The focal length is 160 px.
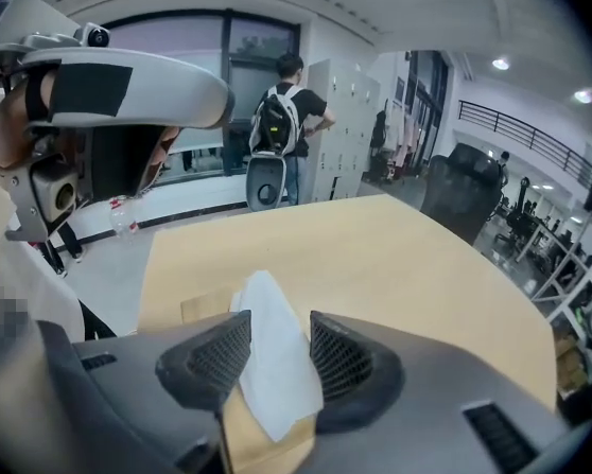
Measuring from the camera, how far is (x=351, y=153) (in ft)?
6.230

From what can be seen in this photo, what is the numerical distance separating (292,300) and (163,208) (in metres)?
2.052

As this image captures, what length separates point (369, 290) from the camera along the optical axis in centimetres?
29.7

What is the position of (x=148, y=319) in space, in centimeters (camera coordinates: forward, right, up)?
(18.2, -23.7, -13.8)

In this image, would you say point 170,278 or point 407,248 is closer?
point 170,278

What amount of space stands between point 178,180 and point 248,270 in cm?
223.5

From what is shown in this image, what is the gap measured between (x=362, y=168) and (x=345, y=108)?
0.898 metres

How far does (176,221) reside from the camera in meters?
1.595

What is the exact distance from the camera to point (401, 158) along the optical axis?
2536 mm

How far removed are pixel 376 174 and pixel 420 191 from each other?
1486 mm

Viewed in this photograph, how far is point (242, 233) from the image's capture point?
38.7cm

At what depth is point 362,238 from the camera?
435mm

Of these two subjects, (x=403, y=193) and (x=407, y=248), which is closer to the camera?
(x=407, y=248)

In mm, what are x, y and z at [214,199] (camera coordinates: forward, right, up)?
(1839, -1019, 470)

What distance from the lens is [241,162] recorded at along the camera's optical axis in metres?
2.029

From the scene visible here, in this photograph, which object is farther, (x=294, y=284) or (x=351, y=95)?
(x=351, y=95)

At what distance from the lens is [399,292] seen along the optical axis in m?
0.294
